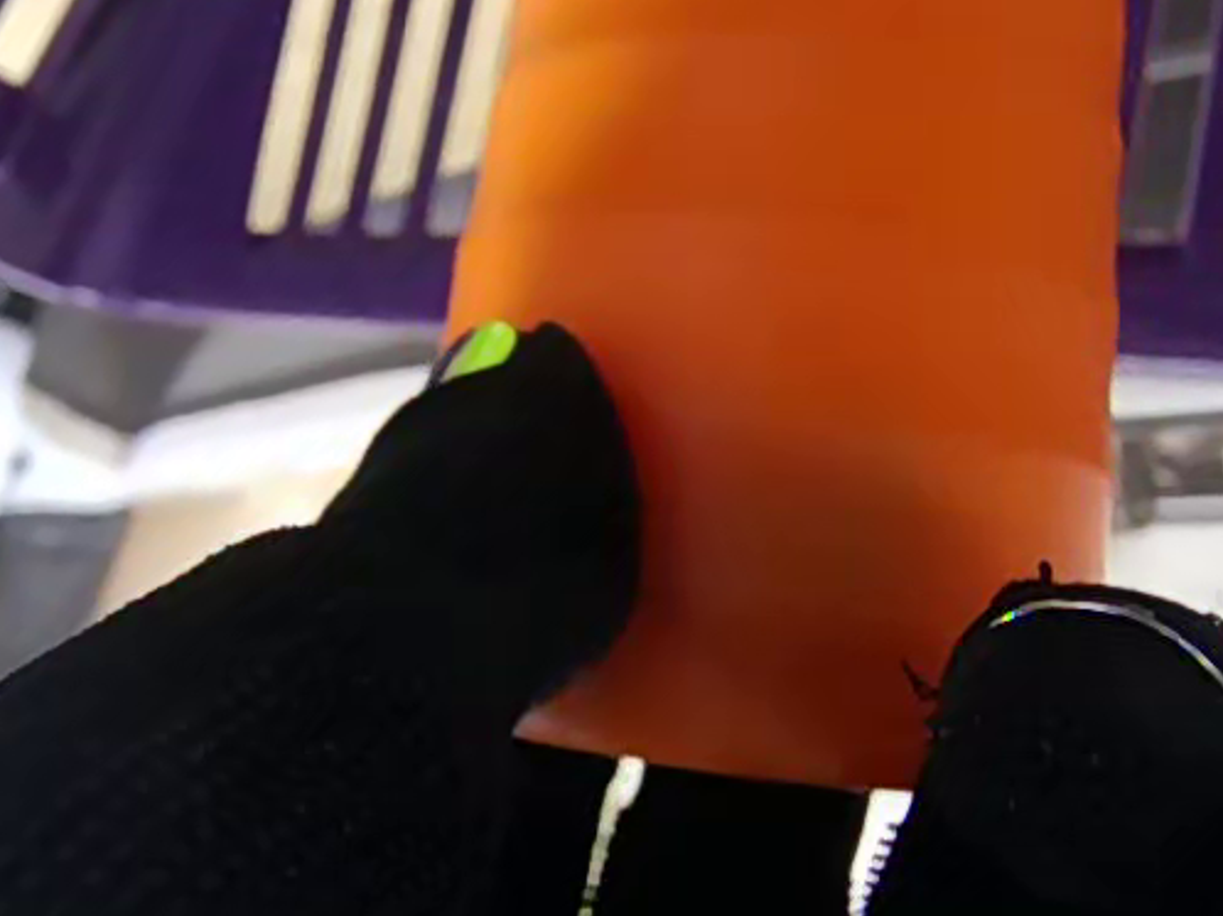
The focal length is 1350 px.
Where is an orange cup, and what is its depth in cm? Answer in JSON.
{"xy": [814, 256], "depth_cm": 11.8}
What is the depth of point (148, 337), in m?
0.972
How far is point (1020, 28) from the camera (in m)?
0.125
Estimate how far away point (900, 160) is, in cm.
12.0
